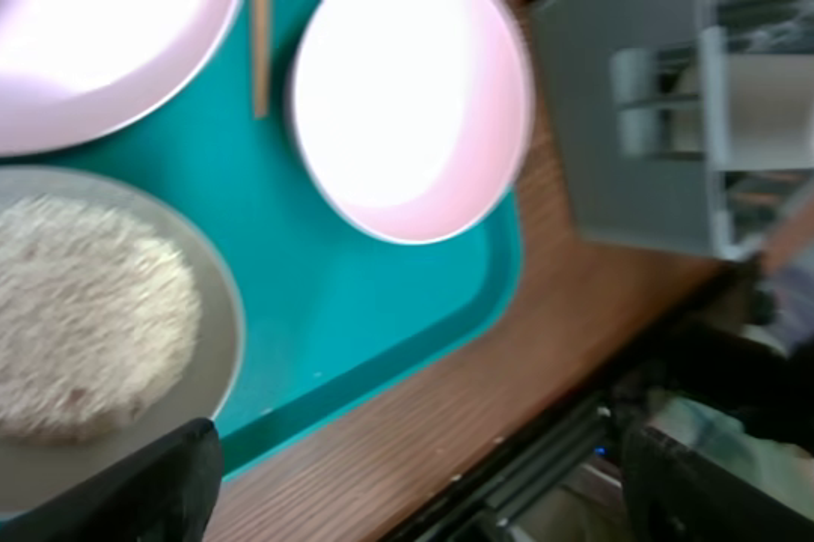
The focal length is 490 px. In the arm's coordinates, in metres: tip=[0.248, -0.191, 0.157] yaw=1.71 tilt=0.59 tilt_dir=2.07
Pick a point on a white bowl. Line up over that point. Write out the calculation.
White bowl: at (412, 82)
Spot straight below the gripper: (234, 264)
Error right in the image ≈ 0.091 m
Error up in the image ≈ 0.086 m
Image right, in the arm's axes = (cos(yaw), sin(yaw)) = (cos(1.71), sin(1.71)) = (-0.139, 0.990)
Image up, in the arm's axes = (-sin(yaw), cos(yaw)) = (-0.990, -0.139)
Move = error right × image right + error up × image up = 0.091 × (-0.139, 0.990) + 0.086 × (-0.990, -0.139) = (-0.098, 0.078) m
New position = tip + move = (0.248, -0.191) + (-0.098, 0.078) = (0.150, -0.113) m
Distance to move = √((-0.098)² + 0.078²) = 0.125 m
Lined up before the move (within 0.02 m)? 0.125 ≥ 0.02, so no
